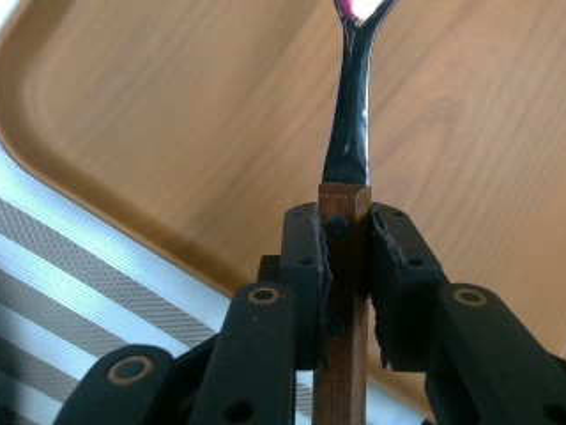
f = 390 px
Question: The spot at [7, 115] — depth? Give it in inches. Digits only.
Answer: 5.5

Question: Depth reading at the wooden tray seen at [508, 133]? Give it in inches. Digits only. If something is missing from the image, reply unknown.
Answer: 6.3

